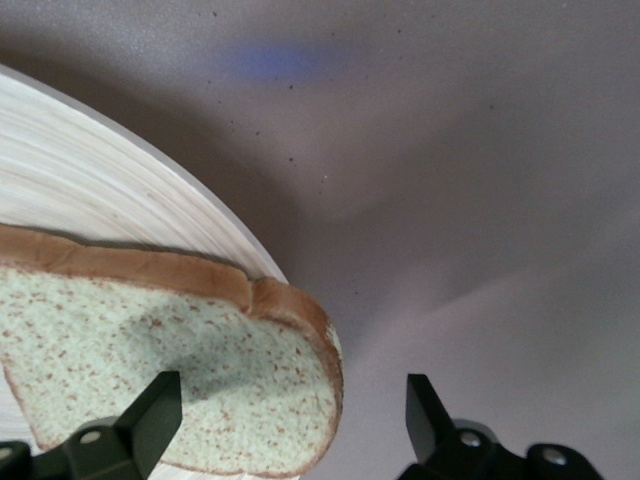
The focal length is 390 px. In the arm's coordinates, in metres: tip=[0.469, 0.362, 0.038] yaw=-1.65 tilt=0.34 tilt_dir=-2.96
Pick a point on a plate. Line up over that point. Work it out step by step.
Plate: pixel (83, 179)
Going straight down, the gripper lands at: (297, 382)
Error right in the image ≈ -0.067 m
Error up in the image ≈ 0.089 m
Image right, in the arm's axes = (cos(yaw), sin(yaw)) = (cos(-1.65), sin(-1.65)) = (-0.079, -0.997)
Image up, in the arm's axes = (-sin(yaw), cos(yaw)) = (0.997, -0.079)
Move = error right × image right + error up × image up = -0.067 × (-0.079, -0.997) + 0.089 × (0.997, -0.079) = (0.094, 0.060) m
New position = tip + move = (0.469, 0.362) + (0.094, 0.060) = (0.563, 0.422) m
Distance to move = √(0.094² + 0.060²) = 0.112 m
Lined up to begin with (within 0.02 m)? 0.112 ≥ 0.02, so no
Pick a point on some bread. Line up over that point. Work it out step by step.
Bread: pixel (96, 319)
Going straight down, the gripper lands at: (297, 382)
Error right in the image ≈ -0.070 m
Error up in the image ≈ 0.041 m
Image right, in the arm's axes = (cos(yaw), sin(yaw)) = (cos(-1.65), sin(-1.65)) = (-0.079, -0.997)
Image up, in the arm's axes = (-sin(yaw), cos(yaw)) = (0.997, -0.079)
Move = error right × image right + error up × image up = -0.070 × (-0.079, -0.997) + 0.041 × (0.997, -0.079) = (0.046, 0.067) m
New position = tip + move = (0.469, 0.362) + (0.046, 0.067) = (0.515, 0.429) m
Distance to move = √(0.046² + 0.067²) = 0.081 m
Lined up to begin with (within 0.02 m)? 0.081 ≥ 0.02, so no
